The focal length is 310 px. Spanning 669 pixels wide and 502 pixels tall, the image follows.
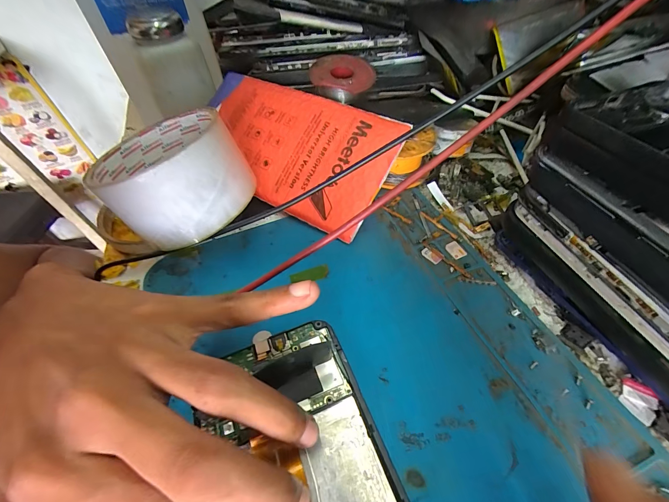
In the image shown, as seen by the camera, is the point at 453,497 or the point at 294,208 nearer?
the point at 453,497

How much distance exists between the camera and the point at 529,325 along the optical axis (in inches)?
6.18

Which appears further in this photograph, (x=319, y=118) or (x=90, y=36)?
(x=90, y=36)

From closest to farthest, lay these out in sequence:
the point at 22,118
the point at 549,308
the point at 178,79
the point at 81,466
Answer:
the point at 81,466 → the point at 549,308 → the point at 178,79 → the point at 22,118

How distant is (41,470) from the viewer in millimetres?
90

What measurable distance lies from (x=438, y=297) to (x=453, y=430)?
6.6 centimetres

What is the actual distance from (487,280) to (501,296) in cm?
1.1

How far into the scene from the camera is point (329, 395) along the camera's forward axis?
13.8cm

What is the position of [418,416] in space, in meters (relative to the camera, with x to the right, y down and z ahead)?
(0.037, 0.073, 0.135)

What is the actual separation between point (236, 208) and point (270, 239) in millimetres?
34

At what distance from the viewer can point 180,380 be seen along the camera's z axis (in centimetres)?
9.9

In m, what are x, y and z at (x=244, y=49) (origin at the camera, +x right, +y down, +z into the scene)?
(-0.098, -0.218, 0.334)

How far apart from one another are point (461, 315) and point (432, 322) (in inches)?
0.64

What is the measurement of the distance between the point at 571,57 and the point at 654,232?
0.072 metres

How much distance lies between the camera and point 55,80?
105.2 centimetres

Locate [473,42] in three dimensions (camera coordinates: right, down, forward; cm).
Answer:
(12.1, -18.1, 26.7)

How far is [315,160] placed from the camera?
21.5 centimetres

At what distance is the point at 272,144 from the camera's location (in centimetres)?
23.1

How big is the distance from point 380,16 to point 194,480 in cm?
32.3

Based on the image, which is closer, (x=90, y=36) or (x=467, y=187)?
(x=467, y=187)

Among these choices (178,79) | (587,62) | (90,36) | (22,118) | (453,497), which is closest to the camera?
(453,497)

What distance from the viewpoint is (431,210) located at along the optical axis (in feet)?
0.709

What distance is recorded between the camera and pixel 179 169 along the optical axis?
15.8cm
